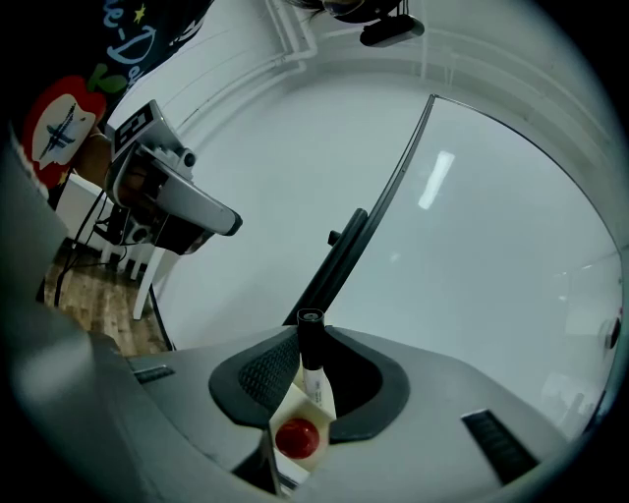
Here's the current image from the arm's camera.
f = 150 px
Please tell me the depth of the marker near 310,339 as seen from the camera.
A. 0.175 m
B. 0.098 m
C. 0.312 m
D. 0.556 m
B.
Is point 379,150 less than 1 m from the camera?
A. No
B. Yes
B.
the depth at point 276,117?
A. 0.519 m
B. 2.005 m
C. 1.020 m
C.
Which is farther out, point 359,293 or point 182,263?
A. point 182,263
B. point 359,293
A.
